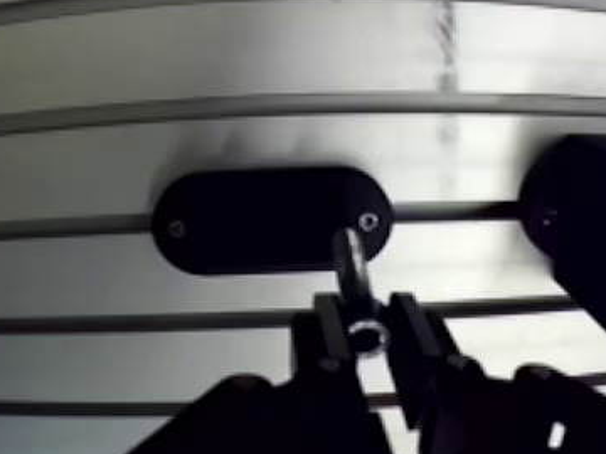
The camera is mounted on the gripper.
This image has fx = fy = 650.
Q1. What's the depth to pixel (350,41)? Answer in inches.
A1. 10

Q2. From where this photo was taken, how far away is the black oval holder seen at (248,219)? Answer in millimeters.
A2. 271

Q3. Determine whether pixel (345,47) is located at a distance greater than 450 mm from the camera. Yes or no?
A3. No.

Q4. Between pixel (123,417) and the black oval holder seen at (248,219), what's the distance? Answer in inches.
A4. 5

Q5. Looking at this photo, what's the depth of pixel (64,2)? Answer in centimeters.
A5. 26

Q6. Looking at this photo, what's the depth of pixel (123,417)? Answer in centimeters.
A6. 32

